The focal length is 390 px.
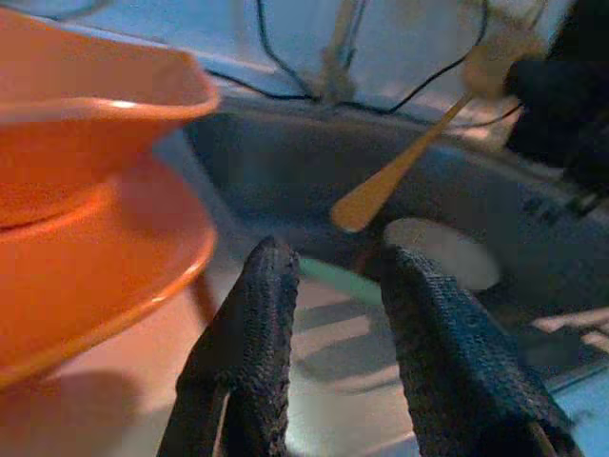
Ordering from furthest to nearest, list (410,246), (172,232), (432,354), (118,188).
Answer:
1. (410,246)
2. (118,188)
3. (172,232)
4. (432,354)

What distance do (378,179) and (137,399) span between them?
0.15m

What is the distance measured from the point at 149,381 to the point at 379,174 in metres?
0.15

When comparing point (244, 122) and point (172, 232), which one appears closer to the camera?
point (172, 232)

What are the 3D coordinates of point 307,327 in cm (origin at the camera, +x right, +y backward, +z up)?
(-0.1, -14.2, -3.5)

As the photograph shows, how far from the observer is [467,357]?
0.06m

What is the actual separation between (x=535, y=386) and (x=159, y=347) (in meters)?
0.11

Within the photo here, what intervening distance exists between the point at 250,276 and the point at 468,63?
249 mm

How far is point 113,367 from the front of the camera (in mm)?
114

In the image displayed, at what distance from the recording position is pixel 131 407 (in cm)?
10.6

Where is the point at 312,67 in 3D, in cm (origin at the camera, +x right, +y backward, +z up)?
(0.2, -56.0, 24.3)

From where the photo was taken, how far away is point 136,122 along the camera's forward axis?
104 millimetres

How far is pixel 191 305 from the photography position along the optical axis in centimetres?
14.1

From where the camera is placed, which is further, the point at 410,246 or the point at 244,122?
the point at 410,246

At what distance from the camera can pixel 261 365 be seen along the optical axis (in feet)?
0.21

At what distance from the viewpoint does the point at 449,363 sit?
0.208 feet

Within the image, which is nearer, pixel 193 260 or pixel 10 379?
pixel 10 379

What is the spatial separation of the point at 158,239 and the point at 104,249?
2.0 centimetres

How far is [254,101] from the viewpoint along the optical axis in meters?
0.47

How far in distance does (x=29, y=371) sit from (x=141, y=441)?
0.107 feet

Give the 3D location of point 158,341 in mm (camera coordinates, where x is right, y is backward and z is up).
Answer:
(-50, -125, -35)

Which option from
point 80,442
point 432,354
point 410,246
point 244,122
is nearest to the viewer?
point 432,354

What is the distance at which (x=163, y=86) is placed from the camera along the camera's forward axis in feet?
0.67
